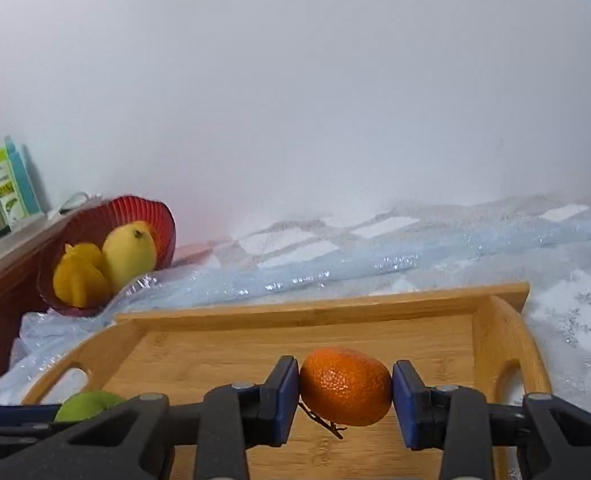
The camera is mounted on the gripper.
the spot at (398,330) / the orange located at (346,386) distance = 17.7cm
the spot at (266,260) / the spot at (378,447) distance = 35.1cm
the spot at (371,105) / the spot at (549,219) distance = 30.2cm
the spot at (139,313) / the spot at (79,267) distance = 12.2cm
